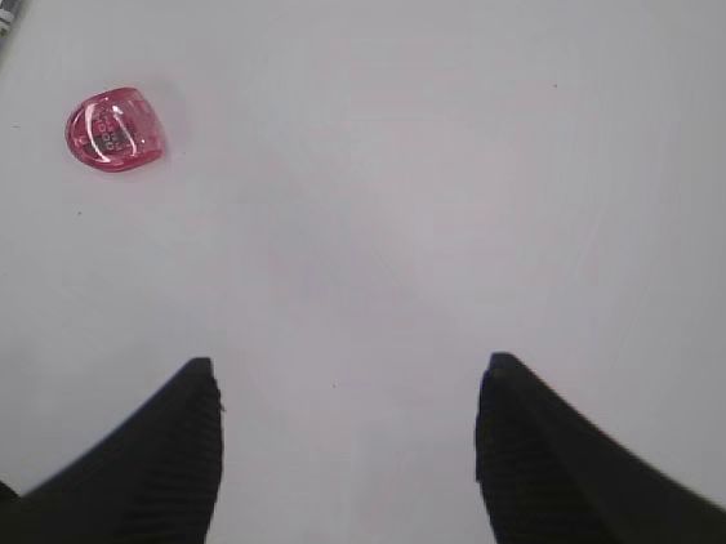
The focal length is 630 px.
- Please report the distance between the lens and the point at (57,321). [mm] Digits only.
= 317
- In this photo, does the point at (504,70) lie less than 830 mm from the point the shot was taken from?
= Yes.
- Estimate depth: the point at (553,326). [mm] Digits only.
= 358
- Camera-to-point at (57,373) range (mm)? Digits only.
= 318
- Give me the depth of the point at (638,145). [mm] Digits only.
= 359
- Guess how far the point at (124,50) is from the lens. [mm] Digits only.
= 314
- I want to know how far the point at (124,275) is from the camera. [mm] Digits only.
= 320
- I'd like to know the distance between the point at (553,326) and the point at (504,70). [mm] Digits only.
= 145
